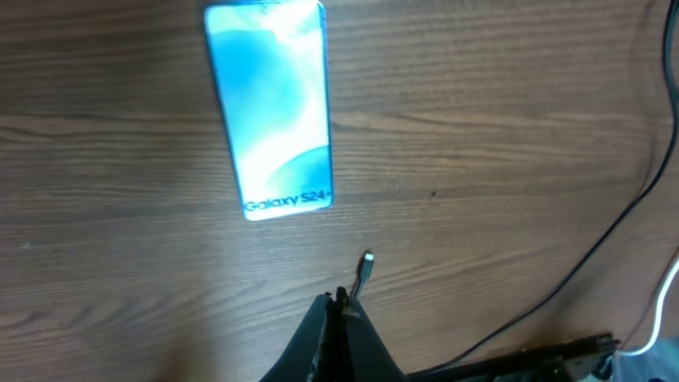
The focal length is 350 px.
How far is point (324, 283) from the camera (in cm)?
34.7
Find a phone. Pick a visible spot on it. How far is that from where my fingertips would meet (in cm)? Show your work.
Where the fingertips would meet: pixel (336, 313), depth ≈ 9.5 cm
Phone: pixel (270, 106), depth ≈ 24.1 cm
Forward = object depth − fingertip depth = 24.1 − 9.5 = 14.6 cm
Right of the fingertips ≈ -4.8 cm
Down from the fingertips ≈ -9.3 cm
Total distance = √(forward² + right² + down²) = √(14.6² + (-4.8)² + (-9.3)²) = 18.0 cm
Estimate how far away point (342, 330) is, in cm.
7.5
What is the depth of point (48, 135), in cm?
22.2
